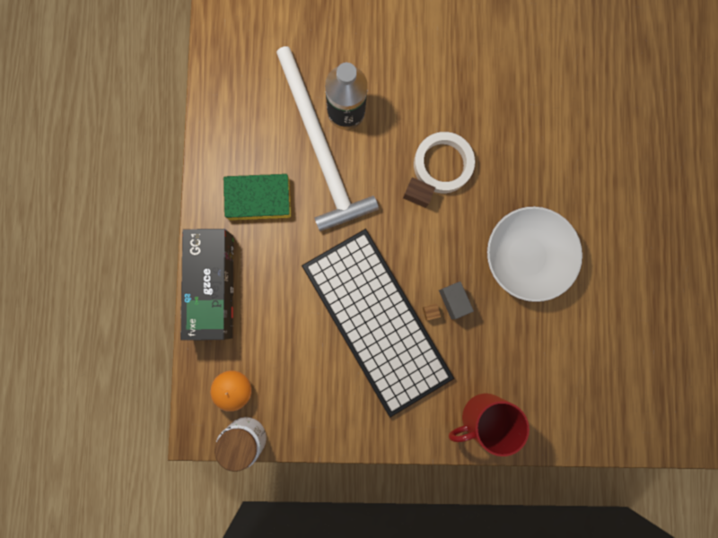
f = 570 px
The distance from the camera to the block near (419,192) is 38.4 inches.
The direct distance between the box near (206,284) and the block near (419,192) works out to 15.2 inches.
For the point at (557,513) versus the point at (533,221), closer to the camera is the point at (533,221).
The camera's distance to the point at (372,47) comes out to 40.8 inches.
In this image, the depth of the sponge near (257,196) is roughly 38.4 inches.
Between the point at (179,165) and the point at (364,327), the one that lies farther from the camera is the point at (179,165).
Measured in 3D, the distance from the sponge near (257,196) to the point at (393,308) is 11.9 inches.
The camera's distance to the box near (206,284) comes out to 36.0 inches.
